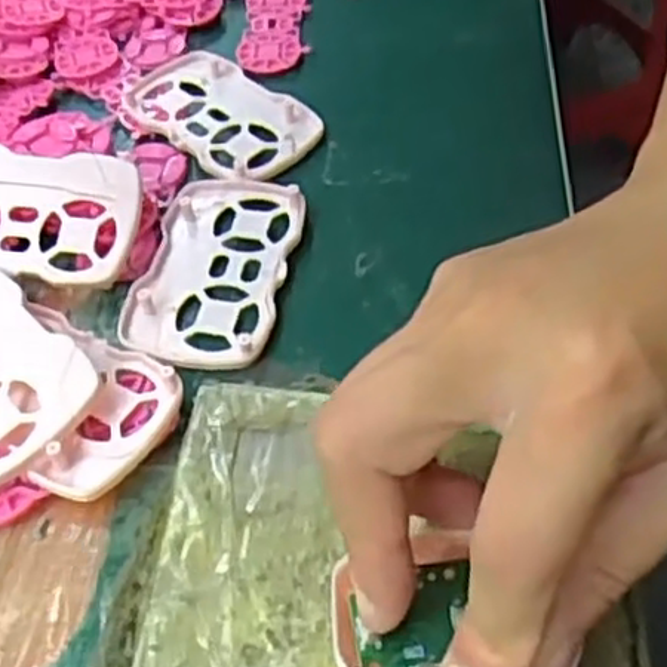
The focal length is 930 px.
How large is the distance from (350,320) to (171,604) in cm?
12.6

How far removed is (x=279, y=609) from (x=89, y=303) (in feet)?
0.49

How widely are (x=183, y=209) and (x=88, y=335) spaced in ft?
0.22

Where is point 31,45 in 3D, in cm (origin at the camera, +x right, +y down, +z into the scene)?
(-14.5, -13.8, 42.6)

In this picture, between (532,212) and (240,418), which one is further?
(532,212)

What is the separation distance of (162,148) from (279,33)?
0.323ft

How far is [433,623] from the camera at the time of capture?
230 millimetres

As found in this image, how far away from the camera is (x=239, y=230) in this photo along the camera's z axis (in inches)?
14.21

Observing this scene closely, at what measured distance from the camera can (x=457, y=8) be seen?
46.6 cm

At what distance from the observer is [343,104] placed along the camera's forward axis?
0.41 meters

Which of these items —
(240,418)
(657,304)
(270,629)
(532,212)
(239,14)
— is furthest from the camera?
(239,14)

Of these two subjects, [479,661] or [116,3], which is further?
[116,3]

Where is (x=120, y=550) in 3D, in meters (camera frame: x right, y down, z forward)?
(-0.064, 0.064, 0.285)

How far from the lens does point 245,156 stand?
1.287 feet

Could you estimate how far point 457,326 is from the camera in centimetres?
20.8

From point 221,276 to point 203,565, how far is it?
12.3 cm

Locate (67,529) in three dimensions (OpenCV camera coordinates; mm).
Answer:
(-82, 60, 290)

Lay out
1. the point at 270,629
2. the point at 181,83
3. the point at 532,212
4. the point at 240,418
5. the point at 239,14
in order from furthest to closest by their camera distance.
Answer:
the point at 239,14
the point at 181,83
the point at 532,212
the point at 240,418
the point at 270,629

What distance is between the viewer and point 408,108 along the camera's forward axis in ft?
1.35

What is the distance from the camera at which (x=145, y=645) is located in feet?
0.80

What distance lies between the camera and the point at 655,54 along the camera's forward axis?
1.37m

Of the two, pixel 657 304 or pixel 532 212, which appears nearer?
pixel 657 304

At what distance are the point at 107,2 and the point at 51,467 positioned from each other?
25.8cm
